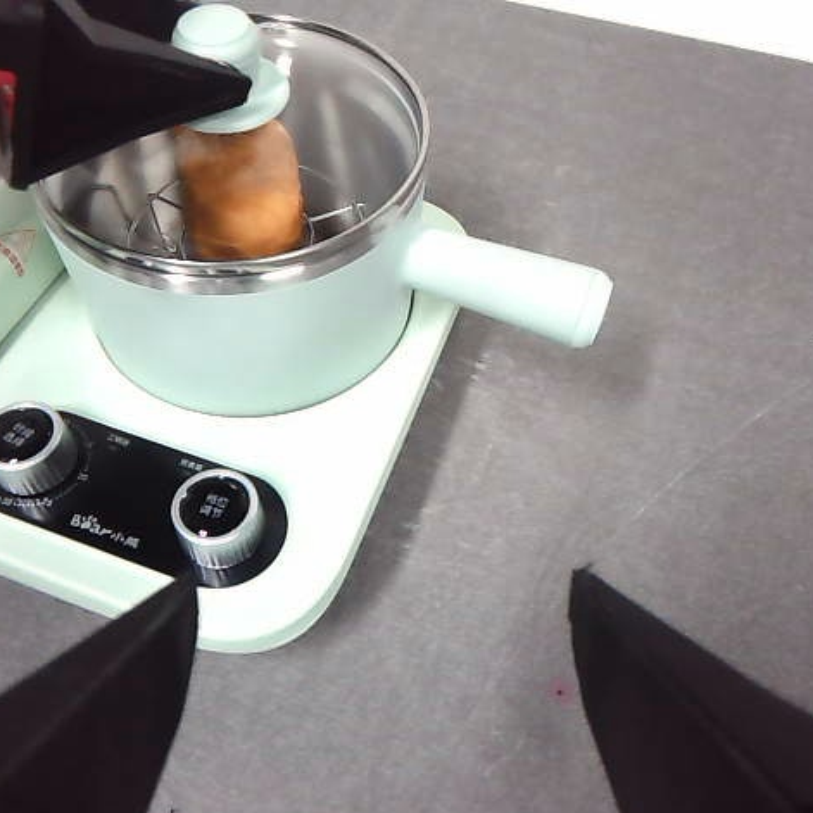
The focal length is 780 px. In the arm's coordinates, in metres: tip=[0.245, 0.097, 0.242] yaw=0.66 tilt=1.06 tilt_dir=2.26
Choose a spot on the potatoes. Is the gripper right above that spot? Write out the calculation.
Potatoes: at (237, 190)
Where the gripper would land: below the picture
Error right in the picture ~ -0.060 m
Error up in the picture ~ 0.203 m
Picture right, in the arm's axes = (cos(yaw), sin(yaw)) = (cos(0.66), sin(0.66)) = (0.790, 0.613)
Picture up, in the arm's axes = (-sin(yaw), cos(yaw)) = (-0.613, 0.790)
Move = error right * picture right + error up * picture up = -0.060 * (0.790, 0.613) + 0.203 * (-0.613, 0.790) = (-0.172, 0.124) m
Target = tip + move = (0.245, 0.097) + (-0.172, 0.124) = (0.073, 0.221) m
Length of the move = sqrt((-0.172)**2 + 0.124**2) = 0.212 m
Lined up (within 0.02 m)? 0.212 >= 0.02, so no
